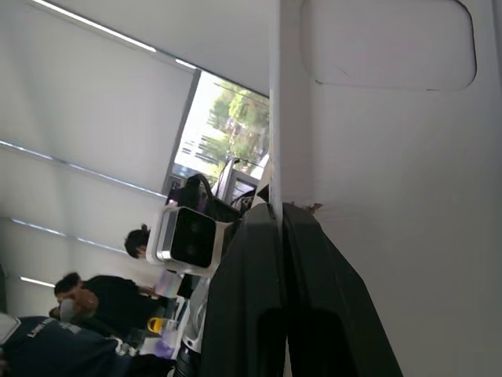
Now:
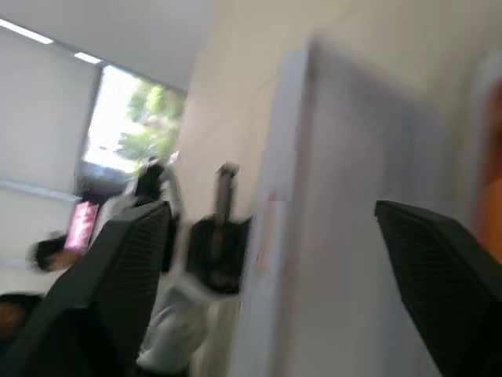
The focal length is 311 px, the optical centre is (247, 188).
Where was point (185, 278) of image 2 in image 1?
hidden
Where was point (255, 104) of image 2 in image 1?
hidden
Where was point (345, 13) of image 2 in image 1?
out of view
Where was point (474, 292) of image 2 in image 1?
on the gripper
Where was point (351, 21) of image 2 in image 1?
out of view
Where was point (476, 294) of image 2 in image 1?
on the gripper
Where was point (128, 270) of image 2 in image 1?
on the gripper
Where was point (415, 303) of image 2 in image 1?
on the gripper
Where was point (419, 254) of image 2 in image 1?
on the gripper
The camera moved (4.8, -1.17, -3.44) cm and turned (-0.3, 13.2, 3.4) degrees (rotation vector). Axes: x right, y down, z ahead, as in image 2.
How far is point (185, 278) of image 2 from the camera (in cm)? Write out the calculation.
Match in image 1: hidden, so can't triangulate
Depth ≈ 22.8 cm
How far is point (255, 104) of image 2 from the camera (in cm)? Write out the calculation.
Match in image 1: hidden, so can't triangulate
Depth ≈ 40.2 cm
